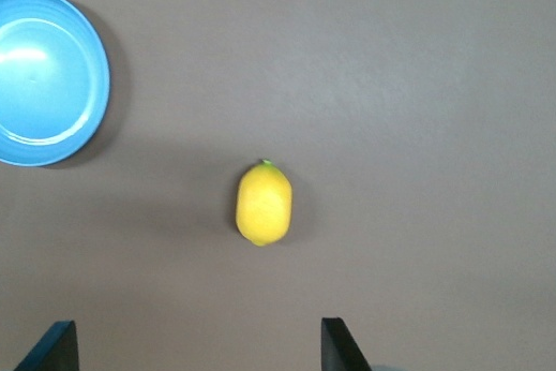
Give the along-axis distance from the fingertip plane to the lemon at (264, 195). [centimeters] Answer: Roughly 26.1cm.
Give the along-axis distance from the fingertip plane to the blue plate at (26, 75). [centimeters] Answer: Roughly 33.5cm.
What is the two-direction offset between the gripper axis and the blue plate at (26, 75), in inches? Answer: You'd move 8.7in left and 5.3in up.
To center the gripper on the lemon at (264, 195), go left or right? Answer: Should be right.
